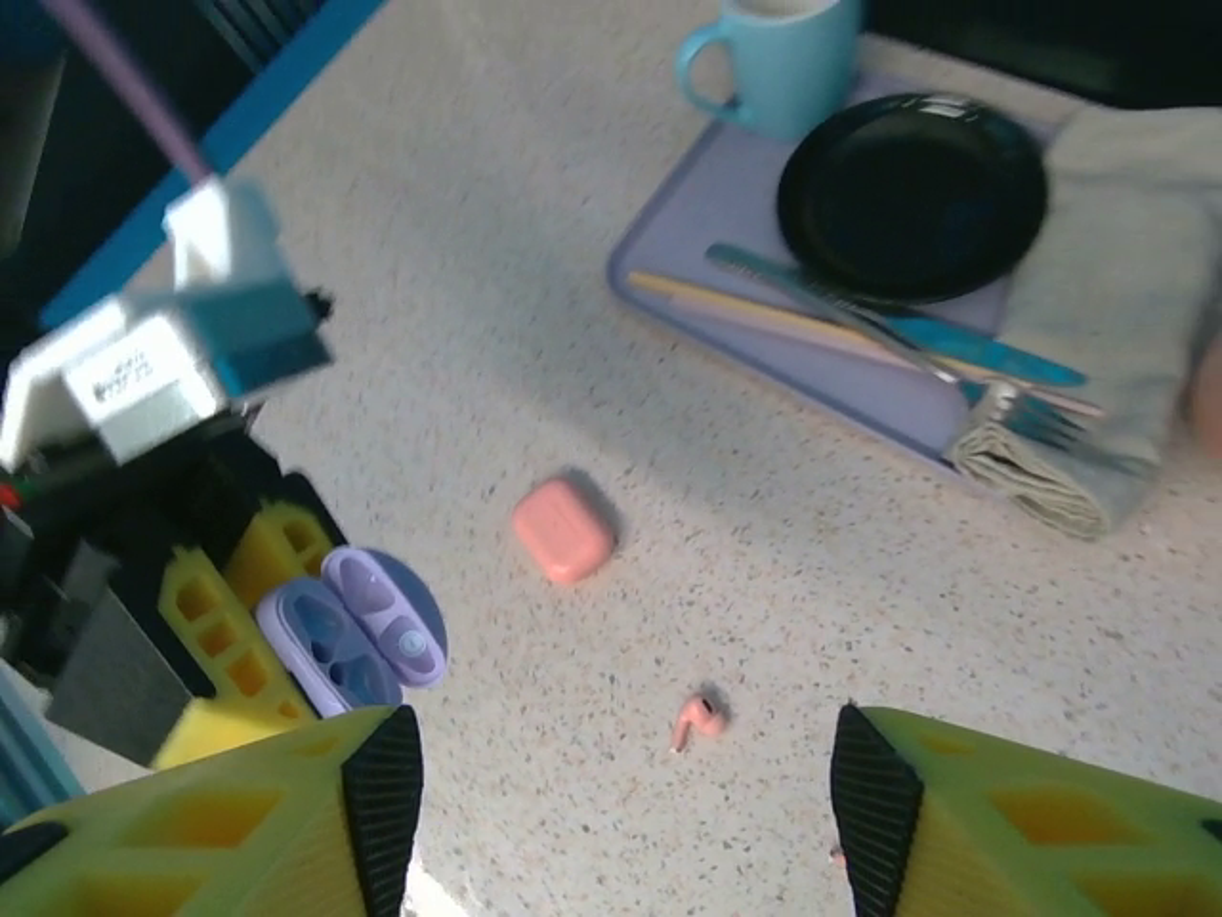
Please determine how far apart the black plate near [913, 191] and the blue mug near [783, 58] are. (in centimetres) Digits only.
10.9

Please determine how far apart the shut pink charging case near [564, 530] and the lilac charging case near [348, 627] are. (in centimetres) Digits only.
21.4

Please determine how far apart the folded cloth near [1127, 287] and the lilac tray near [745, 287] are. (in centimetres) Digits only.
19.9

